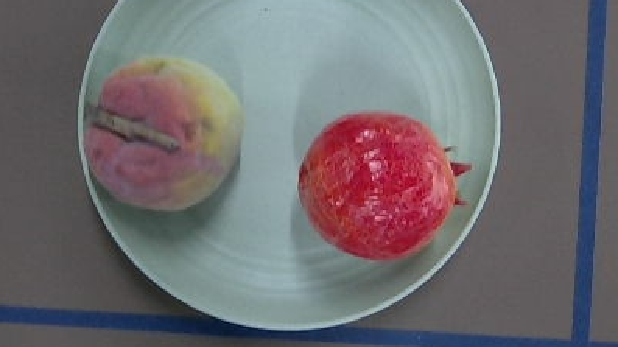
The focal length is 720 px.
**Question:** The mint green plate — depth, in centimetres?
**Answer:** 41.5 centimetres.

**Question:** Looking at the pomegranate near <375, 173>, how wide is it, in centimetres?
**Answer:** 7.6 centimetres.

